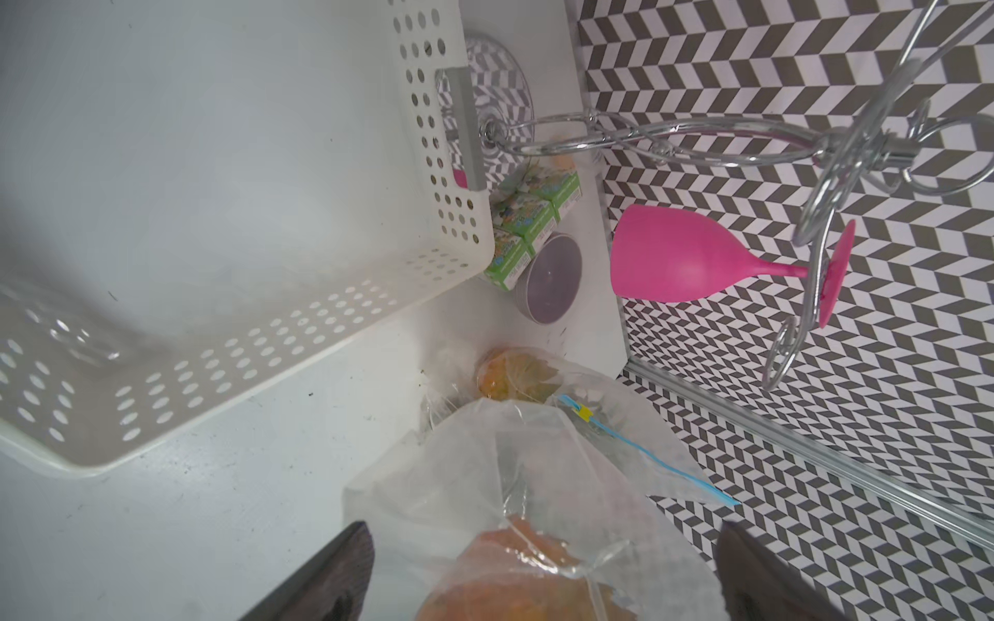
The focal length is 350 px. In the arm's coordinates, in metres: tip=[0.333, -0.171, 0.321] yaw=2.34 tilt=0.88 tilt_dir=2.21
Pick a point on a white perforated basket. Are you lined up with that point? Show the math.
White perforated basket: at (243, 212)
Spot straight below the gripper: (205, 253)
Offset right in the picture ≈ 0.031 m
Offset up in the picture ≈ 0.021 m
Picture right, in the arm's axes = (cos(yaw), sin(yaw)) = (cos(2.34), sin(2.34)) = (-0.696, 0.718)
Picture up, in the arm's axes = (-sin(yaw), cos(yaw)) = (-0.718, -0.696)
Move = offset right × picture right + offset up × picture up = 0.031 × (-0.696, 0.718) + 0.021 × (-0.718, -0.696) = (-0.037, 0.008) m
New position = tip + move = (0.333, -0.171) + (-0.037, 0.008) = (0.296, -0.163) m
Distance to move = √((-0.037)² + 0.008²) = 0.038 m
Lined up (within 0.02 m)? 0.038 ≥ 0.02, so no
